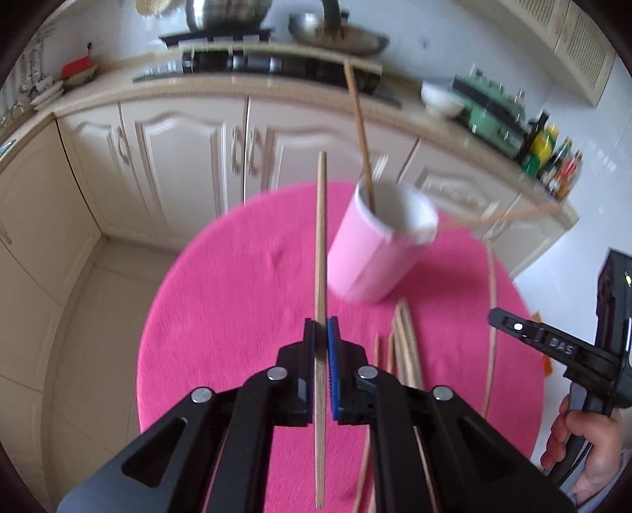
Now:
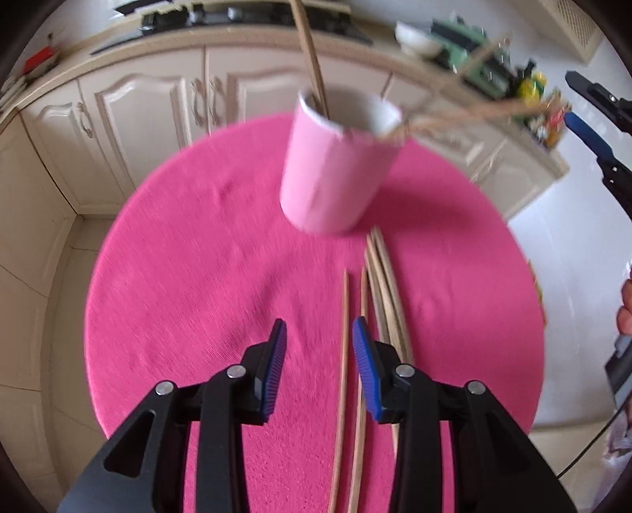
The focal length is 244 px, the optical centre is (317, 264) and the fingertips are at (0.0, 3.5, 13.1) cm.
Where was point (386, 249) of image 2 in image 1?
[410, 317]
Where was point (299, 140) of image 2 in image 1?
[350, 232]
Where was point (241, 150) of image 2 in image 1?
[289, 216]
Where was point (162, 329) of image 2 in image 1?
[221, 375]
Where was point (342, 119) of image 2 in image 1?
[386, 217]
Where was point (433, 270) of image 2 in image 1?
[448, 334]
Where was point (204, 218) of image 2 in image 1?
[258, 280]
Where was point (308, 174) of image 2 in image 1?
[356, 261]
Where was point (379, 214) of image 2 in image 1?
[406, 286]
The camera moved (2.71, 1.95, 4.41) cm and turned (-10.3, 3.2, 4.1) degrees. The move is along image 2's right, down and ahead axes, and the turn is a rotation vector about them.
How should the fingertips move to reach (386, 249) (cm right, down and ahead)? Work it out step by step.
Match in image 1: (410, 317)
Lens distortion: too large to triangulate
Depth ≈ 22.2 cm
Right of the camera = (x - centre x) * depth / focal length = (386 - 317) * 22.2 / 244 = 6.3 cm
Down from the camera = (y - centre y) * depth / focal length = (249 - 264) * 22.2 / 244 = -1.4 cm
From the fingertips = (right, down, depth) - fingertips = (6.3, -1.4, 22.2) - (0.0, 3.5, 13.1) = (6.3, -4.9, 9.1) cm
Between the fingers? no
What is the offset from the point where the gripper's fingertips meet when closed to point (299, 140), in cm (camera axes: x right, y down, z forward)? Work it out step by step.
Match in image 1: (350, 232)
Lens distortion: too large to triangulate
Depth ≈ 14.8 cm
Right of the camera ≈ -1.2 cm
Down from the camera ≈ -8.3 cm
From the fingertips = (right, down, depth) - fingertips = (-1.2, -8.3, 14.8) - (0.0, 3.5, 13.1) = (-1.2, -11.8, 1.7) cm
Between the fingers? no
